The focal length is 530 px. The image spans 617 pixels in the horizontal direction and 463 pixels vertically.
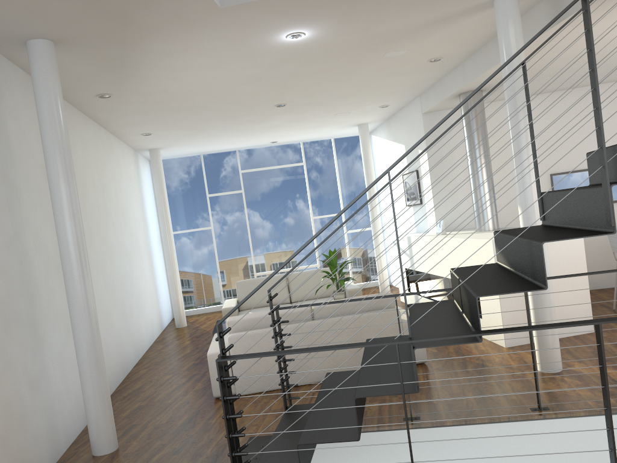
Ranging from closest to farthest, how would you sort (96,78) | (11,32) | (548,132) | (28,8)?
(28,8)
(11,32)
(96,78)
(548,132)

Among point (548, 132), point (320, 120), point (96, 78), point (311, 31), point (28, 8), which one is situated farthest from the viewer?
point (320, 120)

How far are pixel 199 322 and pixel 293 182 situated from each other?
2610mm

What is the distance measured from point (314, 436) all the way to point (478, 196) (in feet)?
12.1

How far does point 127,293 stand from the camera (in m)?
5.43

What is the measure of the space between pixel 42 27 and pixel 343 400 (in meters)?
2.49

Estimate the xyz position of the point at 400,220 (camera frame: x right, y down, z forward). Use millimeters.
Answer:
(1279, -341, 7434)

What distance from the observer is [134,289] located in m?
5.79

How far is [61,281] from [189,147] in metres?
4.05

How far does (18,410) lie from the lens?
2730 mm

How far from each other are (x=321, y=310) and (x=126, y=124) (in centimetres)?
297

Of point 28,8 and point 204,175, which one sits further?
point 204,175

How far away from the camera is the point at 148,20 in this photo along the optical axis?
2.95 metres

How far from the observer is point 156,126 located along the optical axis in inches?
226

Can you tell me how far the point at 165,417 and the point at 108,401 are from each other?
57cm

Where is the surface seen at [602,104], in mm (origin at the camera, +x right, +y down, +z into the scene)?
(3160, -1512, 5734)

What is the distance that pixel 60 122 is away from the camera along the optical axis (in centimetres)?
305

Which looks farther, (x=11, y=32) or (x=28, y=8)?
(x=11, y=32)

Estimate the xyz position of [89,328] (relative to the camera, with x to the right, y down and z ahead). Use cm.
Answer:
(-127, 48, 309)

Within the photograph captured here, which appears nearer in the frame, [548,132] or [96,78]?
[96,78]

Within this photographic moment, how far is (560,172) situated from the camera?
5847mm

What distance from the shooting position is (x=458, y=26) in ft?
12.5

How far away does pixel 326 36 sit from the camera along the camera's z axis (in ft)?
11.9
